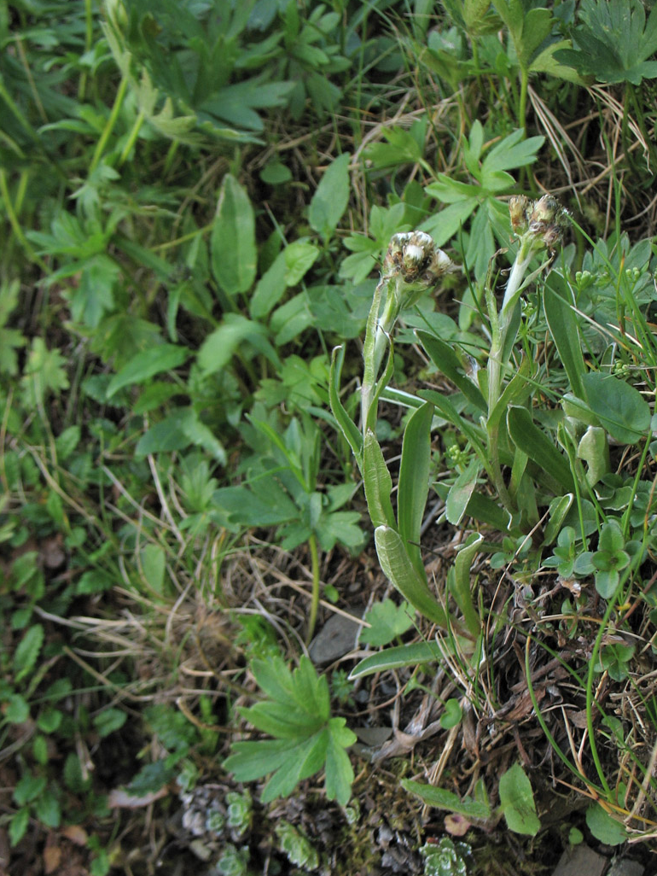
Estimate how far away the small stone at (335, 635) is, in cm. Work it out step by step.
Edge pixels: (351, 617), (316, 666)
Actual span ≈ 2.3 cm
Apparent span = √((351 − 316)² + (666 − 617)²) = 60 px
Focal length ≈ 1230 px
Distance = focal length × actual span / apparent span = 1230 × 2.3 / 60 = 47.1 cm
